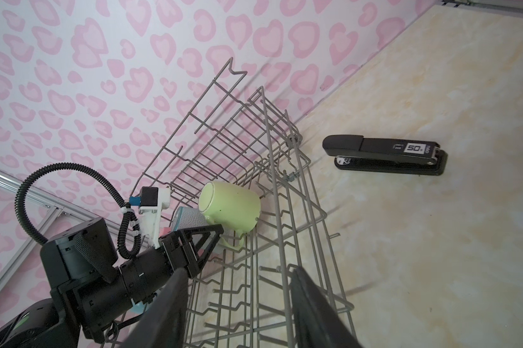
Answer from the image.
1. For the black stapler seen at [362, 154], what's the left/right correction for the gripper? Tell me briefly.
Just about 19.0 centimetres right.
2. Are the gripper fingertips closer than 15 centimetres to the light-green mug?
no
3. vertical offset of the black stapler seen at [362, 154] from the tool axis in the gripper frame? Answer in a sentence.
Go 4.9 centimetres down.
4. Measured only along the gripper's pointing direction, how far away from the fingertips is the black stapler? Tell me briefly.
Estimated 22.3 centimetres.
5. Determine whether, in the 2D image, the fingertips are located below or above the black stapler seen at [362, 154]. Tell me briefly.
In the 2D image, the fingertips are below the black stapler seen at [362, 154].
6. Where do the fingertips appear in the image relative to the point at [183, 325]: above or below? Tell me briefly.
The fingertips appear above the point at [183, 325] in the image.
